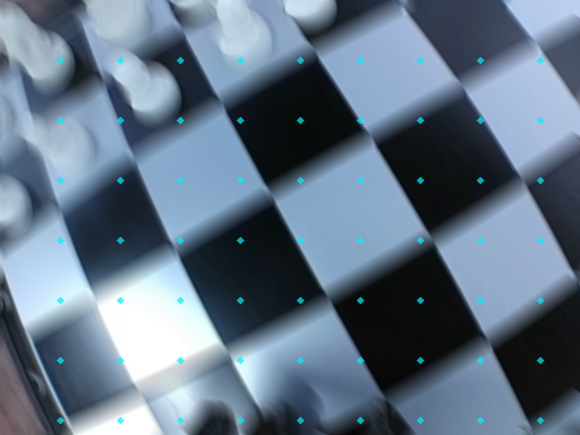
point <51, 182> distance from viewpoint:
12.9 centimetres
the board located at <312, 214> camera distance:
11.6 centimetres
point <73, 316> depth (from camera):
12.3 centimetres
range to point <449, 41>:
11.7 centimetres
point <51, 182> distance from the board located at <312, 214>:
8.7 centimetres
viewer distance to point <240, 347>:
11.5 centimetres
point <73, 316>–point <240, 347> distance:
5.5 centimetres
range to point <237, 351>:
11.5 centimetres
